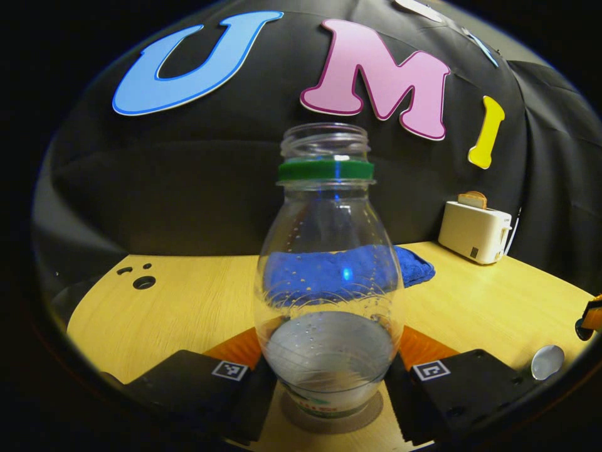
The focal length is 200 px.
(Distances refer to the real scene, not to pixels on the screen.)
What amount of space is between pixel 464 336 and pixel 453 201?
44.2 centimetres

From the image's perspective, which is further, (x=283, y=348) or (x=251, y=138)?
(x=251, y=138)

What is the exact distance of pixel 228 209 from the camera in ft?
1.17

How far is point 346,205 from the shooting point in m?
0.08

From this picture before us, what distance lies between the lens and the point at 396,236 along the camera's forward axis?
1.578 feet

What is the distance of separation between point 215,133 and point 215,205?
0.15 m

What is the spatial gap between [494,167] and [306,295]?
2.448 feet

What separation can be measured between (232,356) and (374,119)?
1.412 feet

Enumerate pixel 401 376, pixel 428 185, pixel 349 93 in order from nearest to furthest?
pixel 401 376
pixel 349 93
pixel 428 185

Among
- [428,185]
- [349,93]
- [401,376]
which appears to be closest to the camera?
[401,376]

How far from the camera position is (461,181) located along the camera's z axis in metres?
0.41

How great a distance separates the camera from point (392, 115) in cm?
31.6

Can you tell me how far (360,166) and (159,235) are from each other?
0.43 metres

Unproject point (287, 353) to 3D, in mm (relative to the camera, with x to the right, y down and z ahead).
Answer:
(-8, 63, 72)

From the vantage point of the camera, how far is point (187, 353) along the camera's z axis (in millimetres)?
71

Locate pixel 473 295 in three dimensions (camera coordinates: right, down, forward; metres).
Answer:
(0.303, 0.145, 0.239)

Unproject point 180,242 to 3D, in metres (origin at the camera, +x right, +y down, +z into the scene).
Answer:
(-0.256, 0.036, 0.369)

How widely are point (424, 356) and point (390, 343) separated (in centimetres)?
2.4

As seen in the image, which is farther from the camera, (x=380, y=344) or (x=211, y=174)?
(x=211, y=174)

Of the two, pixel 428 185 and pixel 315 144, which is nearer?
pixel 315 144

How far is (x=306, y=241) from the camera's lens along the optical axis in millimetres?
77

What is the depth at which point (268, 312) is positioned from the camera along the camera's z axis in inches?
3.10

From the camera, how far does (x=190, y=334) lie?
0.19 meters
